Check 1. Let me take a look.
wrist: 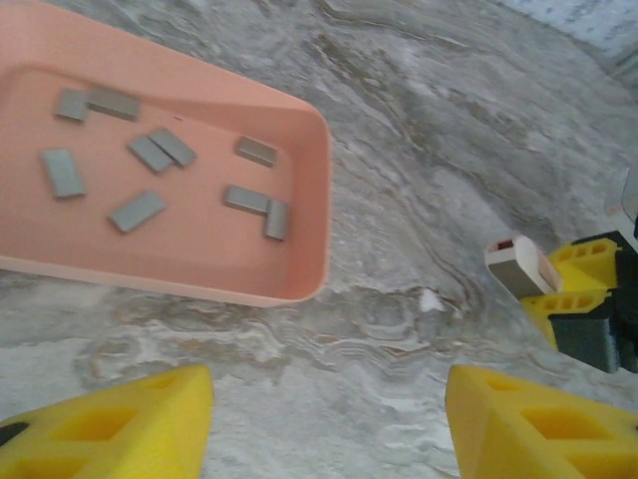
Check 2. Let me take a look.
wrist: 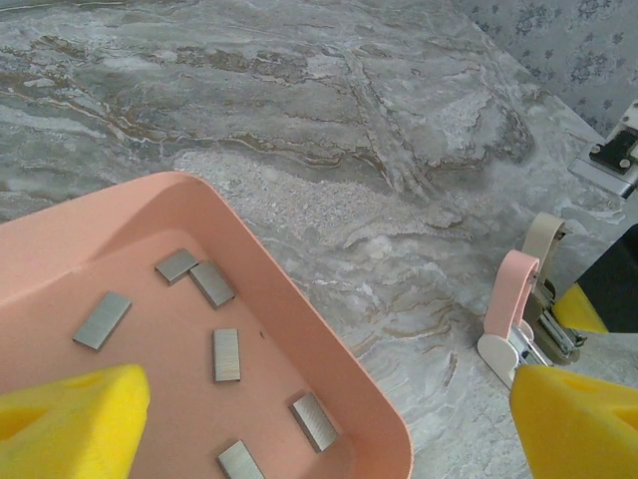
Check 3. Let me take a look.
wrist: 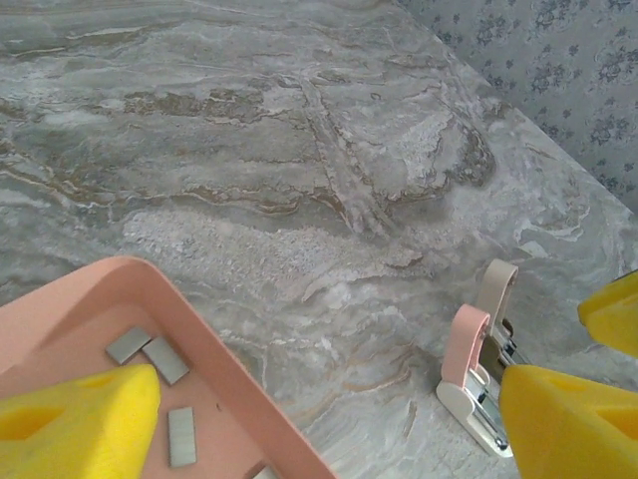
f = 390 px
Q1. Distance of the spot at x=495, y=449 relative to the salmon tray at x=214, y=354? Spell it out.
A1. Nineteen centimetres

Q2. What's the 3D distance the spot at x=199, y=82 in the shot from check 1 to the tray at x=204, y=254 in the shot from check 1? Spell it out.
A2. Ten centimetres

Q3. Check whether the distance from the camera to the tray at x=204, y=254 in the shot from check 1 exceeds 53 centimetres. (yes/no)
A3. No

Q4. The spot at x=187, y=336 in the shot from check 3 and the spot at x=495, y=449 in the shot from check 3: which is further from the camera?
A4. The spot at x=495, y=449 in the shot from check 3

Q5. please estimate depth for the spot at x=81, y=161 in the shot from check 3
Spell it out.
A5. Twenty-six centimetres

